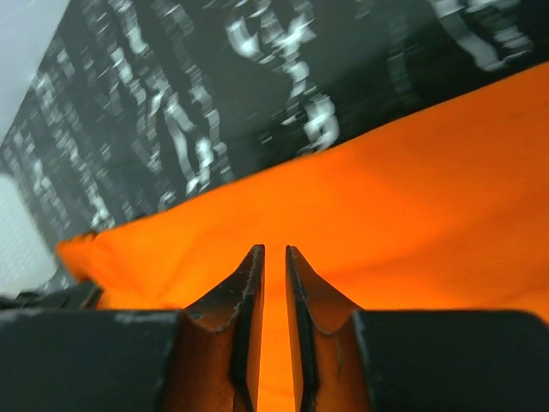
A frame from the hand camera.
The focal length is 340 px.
estimated 3D distance, the orange t-shirt seen at (412, 206) to the spot at pixel (112, 64) (meters) = 0.279
the spot at pixel (437, 342) distance to camera (meters) = 0.032
the orange t-shirt seen at (412, 206) distance from viewpoint (meters) = 0.168
3D dist the spot at pixel (214, 312) to the spot at pixel (437, 342) (meters) = 0.055
more remote of the spot at pixel (214, 312) and the spot at pixel (112, 64) = spot at pixel (112, 64)
the spot at pixel (111, 170) distance to camera (meters) = 0.356
distance the spot at pixel (310, 396) to the spot at pixel (69, 280) (meters) = 0.618
est. distance the spot at pixel (115, 180) to the spot at pixel (111, 170) (meters) = 0.012
